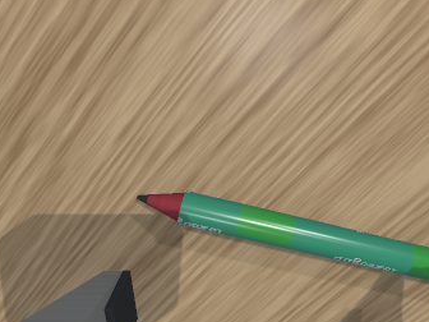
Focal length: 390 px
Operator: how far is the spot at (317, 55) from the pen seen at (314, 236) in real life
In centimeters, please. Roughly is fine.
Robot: Estimated: 5 centimeters.
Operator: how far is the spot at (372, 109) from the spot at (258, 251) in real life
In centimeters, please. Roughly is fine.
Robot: Estimated: 6 centimeters.
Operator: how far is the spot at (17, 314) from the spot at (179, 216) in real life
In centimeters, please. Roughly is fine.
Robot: Estimated: 8 centimeters.
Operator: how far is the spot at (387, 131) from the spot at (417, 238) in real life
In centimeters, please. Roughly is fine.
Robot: Estimated: 4 centimeters.
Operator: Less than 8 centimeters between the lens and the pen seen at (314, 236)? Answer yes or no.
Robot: No.
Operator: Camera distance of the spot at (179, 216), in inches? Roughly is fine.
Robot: Roughly 5 inches from the viewpoint.
